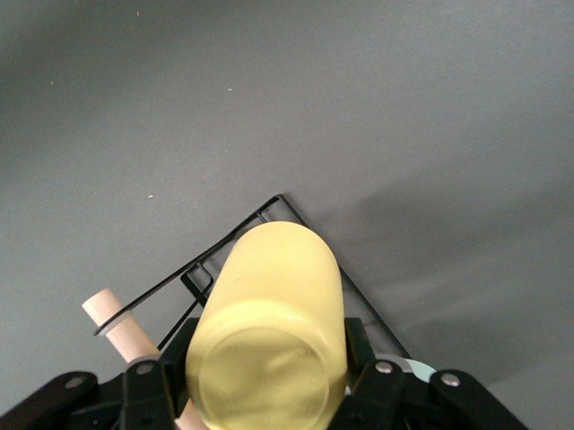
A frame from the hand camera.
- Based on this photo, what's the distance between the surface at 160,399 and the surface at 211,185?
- About 10.0 inches
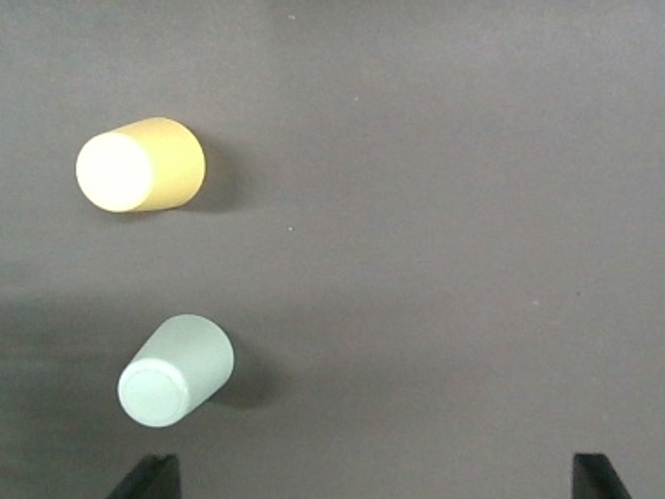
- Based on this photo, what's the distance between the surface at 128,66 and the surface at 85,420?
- About 12.6 inches
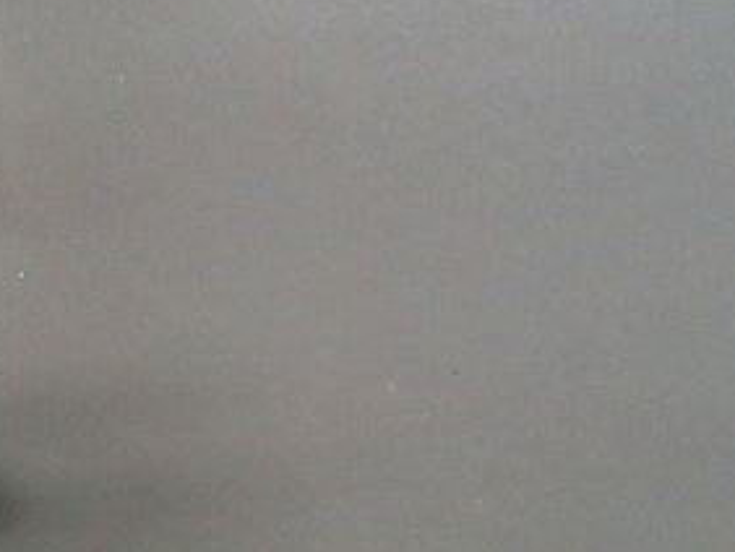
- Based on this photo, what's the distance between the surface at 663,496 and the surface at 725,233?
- About 6.1 inches
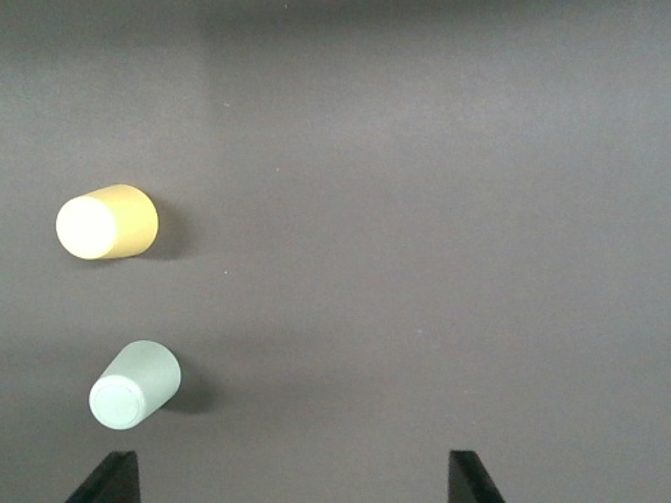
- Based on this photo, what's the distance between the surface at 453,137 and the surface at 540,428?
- About 13.2 inches
